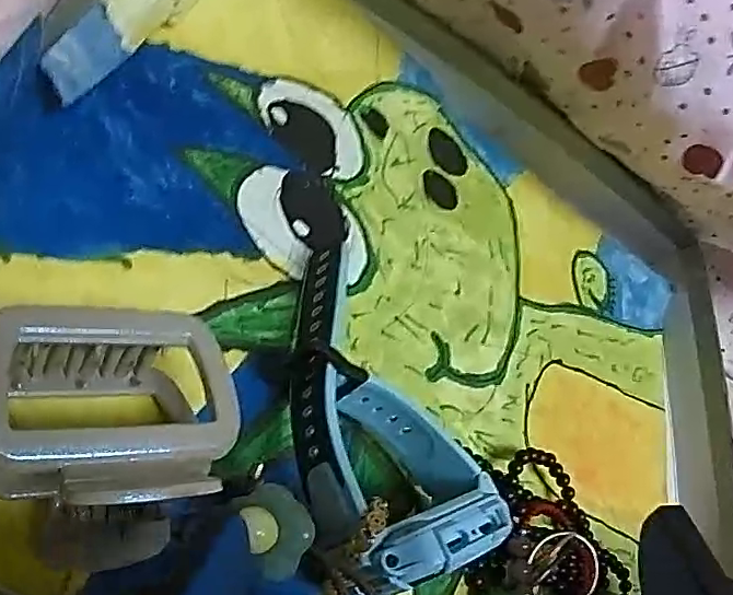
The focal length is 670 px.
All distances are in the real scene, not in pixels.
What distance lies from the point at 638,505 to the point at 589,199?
6.38 inches

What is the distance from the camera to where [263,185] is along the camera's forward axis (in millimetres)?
224

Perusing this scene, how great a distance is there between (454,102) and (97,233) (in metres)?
0.183

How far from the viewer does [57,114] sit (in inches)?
7.01

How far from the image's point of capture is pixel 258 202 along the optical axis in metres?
0.221

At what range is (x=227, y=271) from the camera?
0.665 feet

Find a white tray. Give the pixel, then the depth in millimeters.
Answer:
(704, 372), 336 millimeters

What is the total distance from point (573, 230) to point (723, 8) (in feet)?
0.484

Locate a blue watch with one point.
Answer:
(433, 486)

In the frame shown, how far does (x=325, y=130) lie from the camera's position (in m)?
0.254

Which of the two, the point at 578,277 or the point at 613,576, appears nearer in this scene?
the point at 613,576

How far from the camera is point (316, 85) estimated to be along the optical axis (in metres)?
0.259

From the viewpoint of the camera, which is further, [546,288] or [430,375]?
[546,288]

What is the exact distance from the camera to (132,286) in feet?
0.594

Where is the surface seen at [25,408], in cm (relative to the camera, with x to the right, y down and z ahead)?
(-8.4, 2.5, 14.8)

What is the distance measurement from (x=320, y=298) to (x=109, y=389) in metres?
0.071

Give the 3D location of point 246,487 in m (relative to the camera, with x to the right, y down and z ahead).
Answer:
(-0.033, 0.051, 0.177)

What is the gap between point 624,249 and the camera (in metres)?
0.362

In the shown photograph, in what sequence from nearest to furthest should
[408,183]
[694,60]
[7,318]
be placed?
[7,318]
[694,60]
[408,183]
